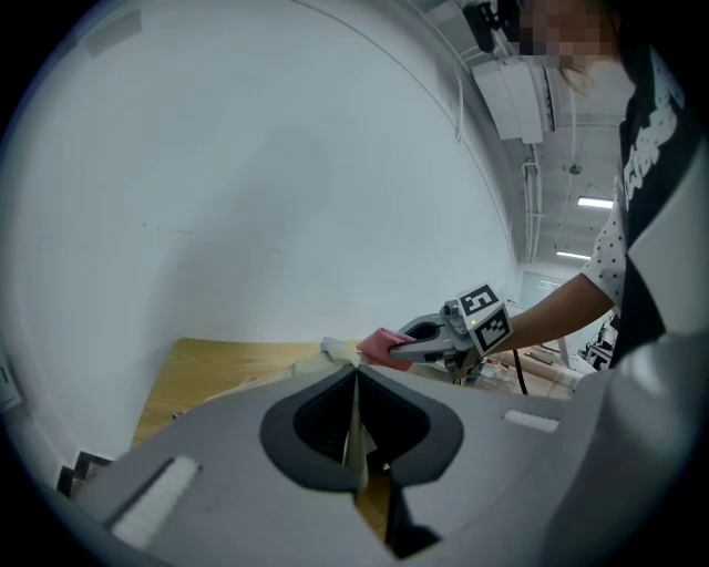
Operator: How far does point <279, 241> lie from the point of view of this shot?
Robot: 0.398 m
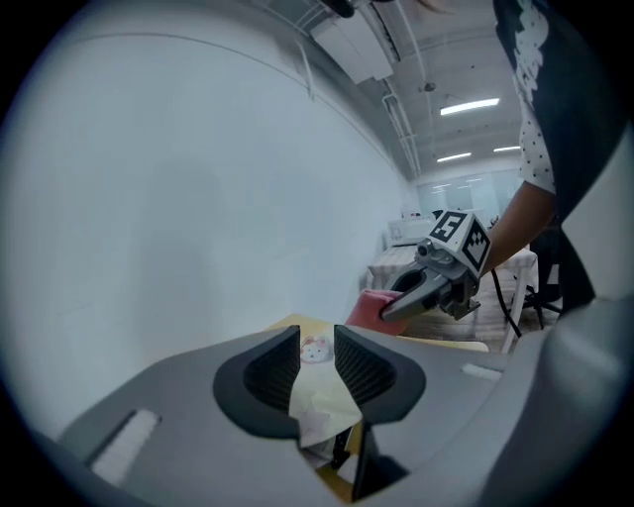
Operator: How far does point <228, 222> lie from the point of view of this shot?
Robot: 0.424 m
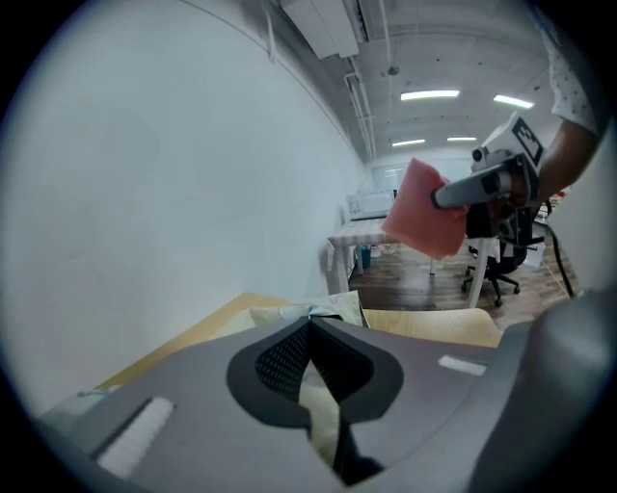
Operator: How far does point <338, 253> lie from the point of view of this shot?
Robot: 0.912 m
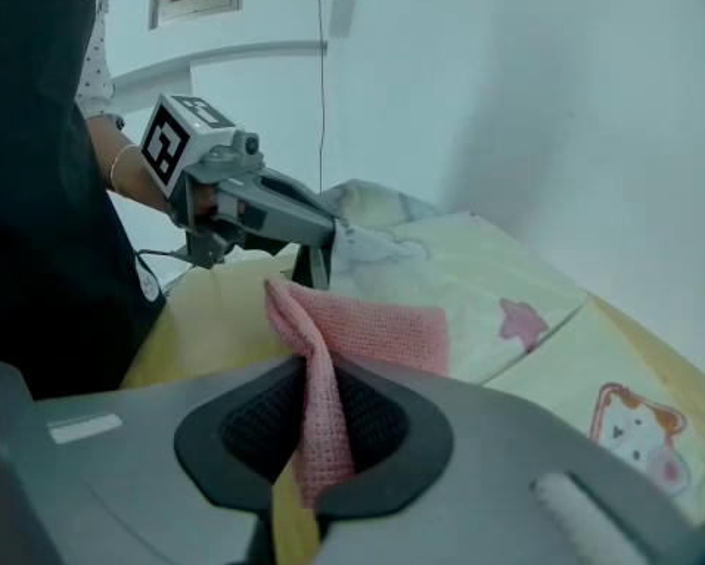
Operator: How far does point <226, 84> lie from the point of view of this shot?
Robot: 0.661 m
